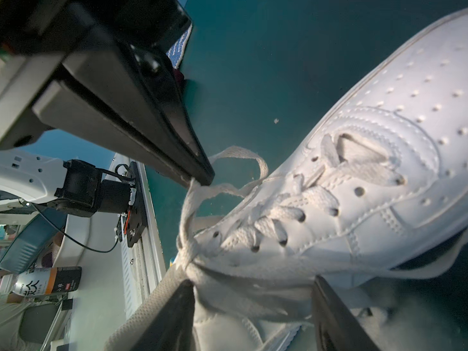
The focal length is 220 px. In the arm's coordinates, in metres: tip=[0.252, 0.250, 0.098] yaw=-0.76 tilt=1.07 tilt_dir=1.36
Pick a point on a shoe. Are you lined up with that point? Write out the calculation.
Shoe: at (440, 128)
Spot straight below the gripper: (246, 288)
Gap right in the image ≈ 0.078 m
Gap up in the image ≈ 0.055 m
Image right, in the arm's axes = (cos(yaw), sin(yaw)) = (cos(-0.76), sin(-0.76)) = (0.725, -0.689)
Image up, in the arm's axes = (-sin(yaw), cos(yaw)) = (0.689, 0.725)
Move = gap right * image right + gap up * image up = 0.078 * (0.725, -0.689) + 0.055 * (0.689, 0.725) = (0.094, -0.014) m
Goal = tip + move = (0.252, 0.250) + (0.094, -0.014) = (0.346, 0.236) m
Length of the move = sqrt(0.094^2 + (-0.014)^2) = 0.095 m
Lined up (within 0.02 m)? 0.095 >= 0.02, so no
